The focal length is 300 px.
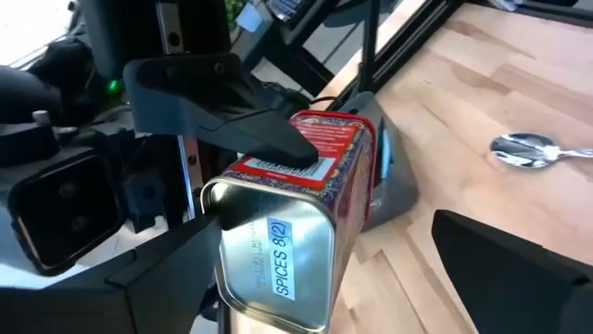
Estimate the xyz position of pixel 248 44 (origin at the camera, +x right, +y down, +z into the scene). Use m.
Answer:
(-0.152, -0.380, 0.905)

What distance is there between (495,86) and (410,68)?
178 mm

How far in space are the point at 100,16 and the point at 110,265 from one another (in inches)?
3.92

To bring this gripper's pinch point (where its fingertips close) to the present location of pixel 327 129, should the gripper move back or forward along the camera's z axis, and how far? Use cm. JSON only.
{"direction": "forward", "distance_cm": 2.8}

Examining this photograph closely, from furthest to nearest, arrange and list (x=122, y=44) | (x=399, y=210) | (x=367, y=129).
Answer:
(x=399, y=210)
(x=367, y=129)
(x=122, y=44)

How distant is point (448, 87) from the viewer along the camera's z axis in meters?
0.469

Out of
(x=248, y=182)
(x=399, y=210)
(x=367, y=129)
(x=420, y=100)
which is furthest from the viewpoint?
(x=420, y=100)

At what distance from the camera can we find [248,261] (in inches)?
4.38

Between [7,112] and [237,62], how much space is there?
120 mm

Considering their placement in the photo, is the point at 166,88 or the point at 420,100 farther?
the point at 420,100

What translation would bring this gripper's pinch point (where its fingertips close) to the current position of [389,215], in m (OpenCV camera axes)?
(0.117, 0.045, 0.310)

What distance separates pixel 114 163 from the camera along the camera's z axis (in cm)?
14.7

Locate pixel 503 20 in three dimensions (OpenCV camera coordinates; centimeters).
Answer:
(30.9, -22.5, 44.9)

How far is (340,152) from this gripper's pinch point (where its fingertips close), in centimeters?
2.7

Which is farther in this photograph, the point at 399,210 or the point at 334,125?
the point at 399,210

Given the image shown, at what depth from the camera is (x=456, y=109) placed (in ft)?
1.443

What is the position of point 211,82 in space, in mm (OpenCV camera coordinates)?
(-40, -40, 136)

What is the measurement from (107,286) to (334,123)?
4.35 inches

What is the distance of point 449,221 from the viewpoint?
9.5cm

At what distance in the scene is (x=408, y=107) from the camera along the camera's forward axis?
0.516 m

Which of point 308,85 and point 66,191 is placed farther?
point 308,85

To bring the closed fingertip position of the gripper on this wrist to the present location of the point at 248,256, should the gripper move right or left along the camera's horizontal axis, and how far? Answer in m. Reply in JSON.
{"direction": "left", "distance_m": 0.029}

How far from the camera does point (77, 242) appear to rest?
0.449ft

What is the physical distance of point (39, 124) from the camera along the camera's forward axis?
5.23 inches

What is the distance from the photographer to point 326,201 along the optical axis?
92 mm

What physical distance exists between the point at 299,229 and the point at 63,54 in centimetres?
19.9

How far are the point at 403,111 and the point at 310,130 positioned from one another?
0.427 m
